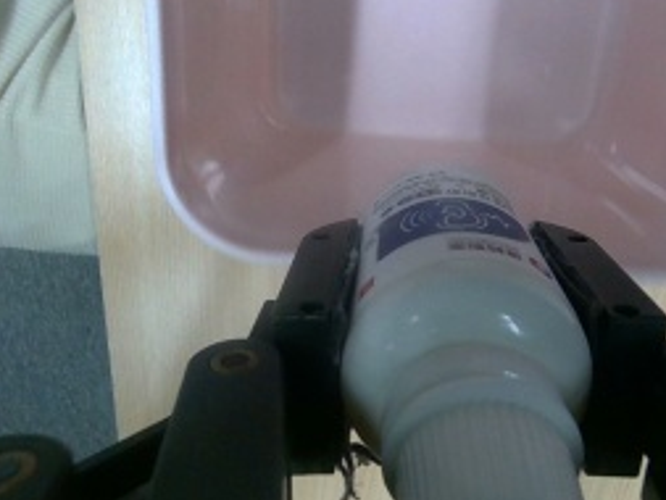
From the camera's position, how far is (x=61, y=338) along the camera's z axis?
0.97 m

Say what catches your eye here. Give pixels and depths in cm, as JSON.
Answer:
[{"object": "open pink box", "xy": [211, 209], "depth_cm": 14.4}, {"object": "white bottle", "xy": [461, 364], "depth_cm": 6.4}]

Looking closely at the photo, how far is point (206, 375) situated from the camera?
0.07 meters

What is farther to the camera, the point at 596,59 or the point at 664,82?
the point at 596,59

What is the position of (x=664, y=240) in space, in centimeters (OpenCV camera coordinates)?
(9.5, -0.3, 15.5)

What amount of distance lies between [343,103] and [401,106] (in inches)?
0.98

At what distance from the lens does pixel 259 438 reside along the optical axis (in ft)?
0.20

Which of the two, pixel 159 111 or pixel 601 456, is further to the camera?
pixel 159 111

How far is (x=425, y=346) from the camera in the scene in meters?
0.07

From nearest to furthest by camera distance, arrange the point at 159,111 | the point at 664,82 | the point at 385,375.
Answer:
the point at 385,375 < the point at 159,111 < the point at 664,82

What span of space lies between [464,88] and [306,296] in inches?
7.27

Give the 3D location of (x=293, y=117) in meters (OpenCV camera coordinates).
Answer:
(-0.016, -0.057, 0.247)

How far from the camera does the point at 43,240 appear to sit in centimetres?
32.6

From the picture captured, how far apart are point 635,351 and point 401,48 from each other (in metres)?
0.19

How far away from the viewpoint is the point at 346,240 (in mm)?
98

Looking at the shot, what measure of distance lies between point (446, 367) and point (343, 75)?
19.5cm

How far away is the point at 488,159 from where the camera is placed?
24.7 cm

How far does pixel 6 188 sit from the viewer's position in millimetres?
304
